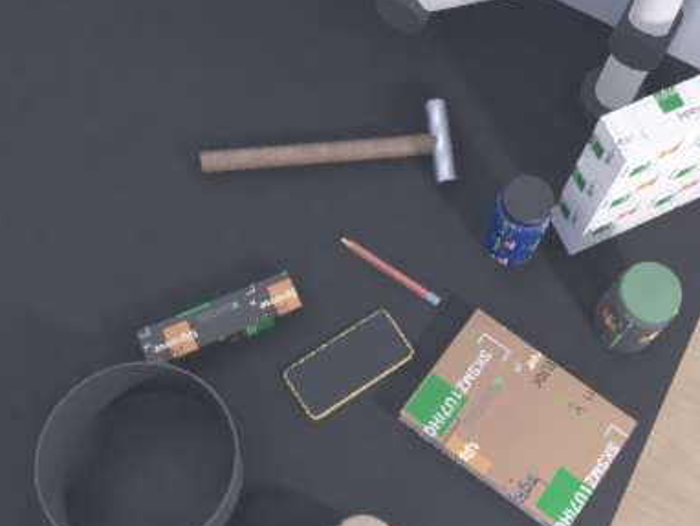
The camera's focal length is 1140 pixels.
What distance is the jar @ 519,219 from the camera at?
A: 1.2 metres
B: 2.5 metres
C: 0.6 metres
D: 4.8 metres
A
Is the box @ 220,321 in excess of 2.9 metres from the lens?
A: Yes
B: No
B
what depth is the pencil @ 393,272 at
A: 0.3 metres
B: 0.6 metres
C: 0.1 metres
D: 1.4 metres
D
What's the distance to the point at 614,44 from the camera position?
A: 0.6 metres
B: 2.7 metres
C: 5.6 metres
D: 1.3 metres
D
Guess how far the point at 211,400 is from the lens.
A: 1.3 metres
B: 1.9 metres
A
Estimate the distance between the camera and the point at 596,151.
A: 2.0 metres
B: 1.2 metres
C: 0.7 metres
D: 0.4 metres
B
Is the point at 8,525 out past 3 metres from the camera?
A: No
B: Yes
A
